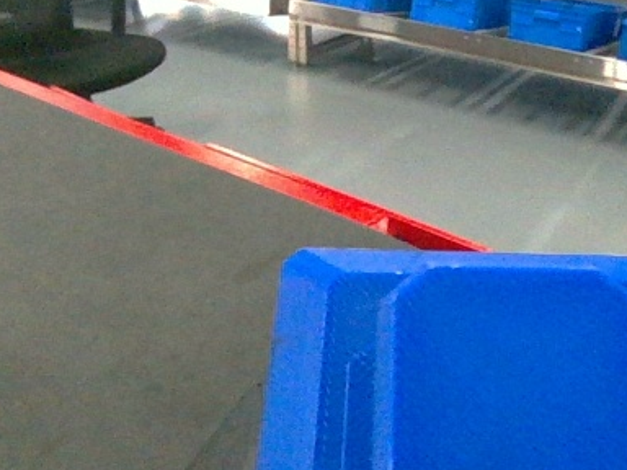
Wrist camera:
- Give me the depth of the dark conveyor belt at pixel (46, 291). I need it in cm. No need to be exact.
- Depth: 48 centimeters.
- Quick one: depth of the surface at (373, 292) in cm? No need to be exact.
- Roughly 7 centimeters from the viewpoint.
- The surface at (108, 248) and the surface at (12, 379): which is further from the camera?
- The surface at (108, 248) is more distant.
- the surface at (100, 379) further from lens than the surface at (377, 358)
True or false?
- true
- Tell me whether the surface at (234, 260) is closer to the camera than the surface at (549, 452). True or false?
- false
- Could you tell me how far apart the surface at (373, 292) and the dark conveyor belt at pixel (46, 291) really are in cm? No need to be exact.
- Estimated: 45 centimeters.
- Measure how far the surface at (100, 379) and the surface at (377, 358) are from each other. I need it in cm. No need to be exact.
- Approximately 37 centimeters.
- Say how far the surface at (549, 452) is from the surface at (108, 248). I need it in cm. No need to be exact.
- Approximately 50 centimeters.
